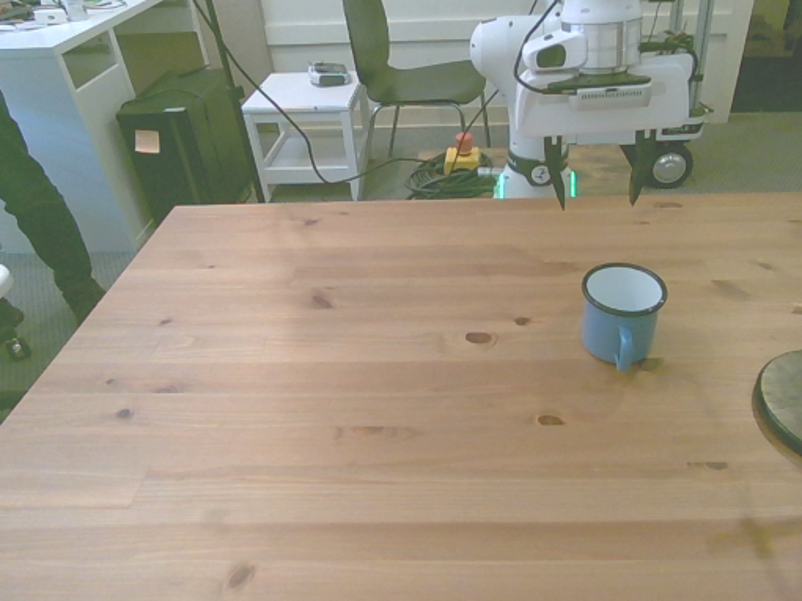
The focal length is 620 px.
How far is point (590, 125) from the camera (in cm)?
71.1
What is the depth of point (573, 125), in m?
0.71
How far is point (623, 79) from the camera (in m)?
0.68
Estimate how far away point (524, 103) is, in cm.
69.8
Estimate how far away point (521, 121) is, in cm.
71.1
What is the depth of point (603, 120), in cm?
70.8
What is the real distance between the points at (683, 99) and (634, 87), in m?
0.06
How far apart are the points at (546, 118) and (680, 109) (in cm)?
15.1
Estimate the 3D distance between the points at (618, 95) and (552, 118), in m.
0.08
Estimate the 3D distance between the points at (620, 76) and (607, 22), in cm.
6.5
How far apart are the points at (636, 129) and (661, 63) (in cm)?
7.8
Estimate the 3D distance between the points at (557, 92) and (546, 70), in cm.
3.6
